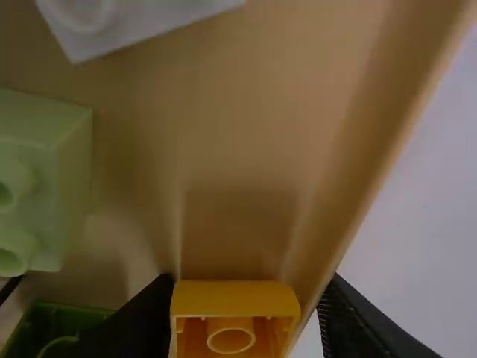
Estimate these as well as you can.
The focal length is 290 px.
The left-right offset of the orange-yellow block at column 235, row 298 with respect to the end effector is 3 millimeters left.
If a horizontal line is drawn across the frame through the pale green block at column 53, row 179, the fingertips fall below it.
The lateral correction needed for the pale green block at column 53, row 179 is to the left.
